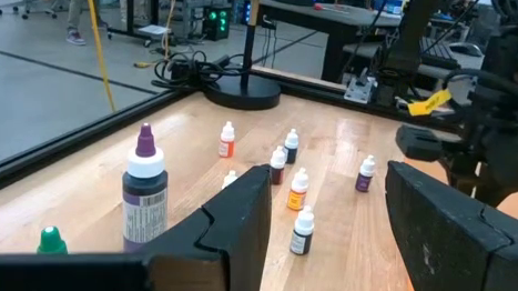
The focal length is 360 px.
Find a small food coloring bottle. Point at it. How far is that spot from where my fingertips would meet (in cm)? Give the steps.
Where the fingertips would meet: at (326, 172), depth ~ 11.0 cm
Small food coloring bottle: at (301, 182), depth ~ 39.7 cm
Ahead = object depth - fingertip depth = 39.7 - 11.0 = 28.7 cm
Right of the fingertips ~ -0.1 cm
Down from the fingertips ~ 6.1 cm
Total distance = sqrt(ahead**2 + right**2 + down**2) = sqrt(28.7**2 + (-0.1)**2 + 6.1**2) = 29.3 cm
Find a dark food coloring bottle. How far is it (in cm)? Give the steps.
Position in the image: (367, 170)
Edges: (360, 191), (372, 155)
Size in pixels = sqrt((372 - 360)**2 + (191 - 155)**2) = 38 px
Actual size ~ 4.9 cm
Depth = focal length * actual size / size in pixels = 360 * 4.9 / 38 = 46.4 cm
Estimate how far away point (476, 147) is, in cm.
34.4
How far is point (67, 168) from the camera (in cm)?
41.2
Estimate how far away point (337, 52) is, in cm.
118.2
